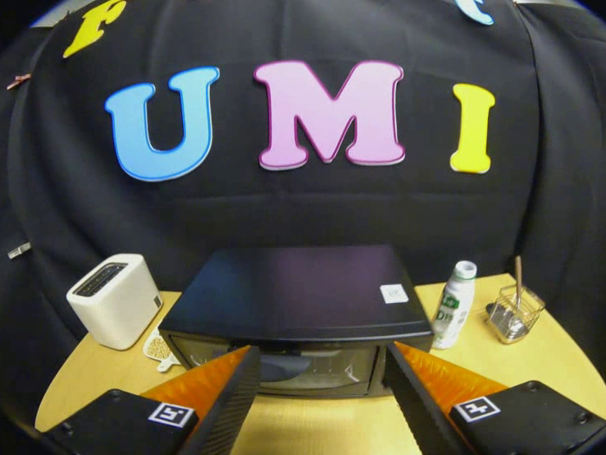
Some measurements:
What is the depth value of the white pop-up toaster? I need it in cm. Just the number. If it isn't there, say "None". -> 43.9
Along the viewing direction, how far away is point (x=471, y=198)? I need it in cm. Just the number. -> 72.3
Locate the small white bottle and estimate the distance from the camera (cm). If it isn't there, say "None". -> (x=455, y=304), 35.3 centimeters
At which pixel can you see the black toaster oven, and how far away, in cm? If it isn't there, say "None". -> (x=297, y=294), 31.9 centimeters
